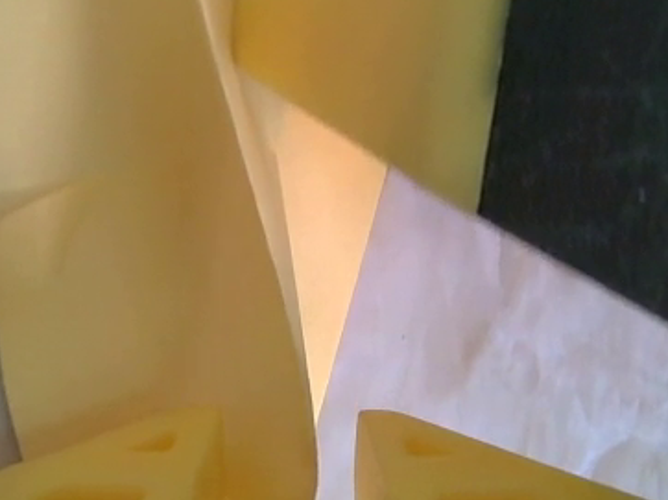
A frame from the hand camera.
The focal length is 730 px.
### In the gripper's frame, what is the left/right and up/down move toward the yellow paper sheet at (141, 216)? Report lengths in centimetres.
left by 2.0 cm and up by 2.5 cm

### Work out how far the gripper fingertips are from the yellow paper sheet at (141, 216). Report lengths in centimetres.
around 3.5 cm

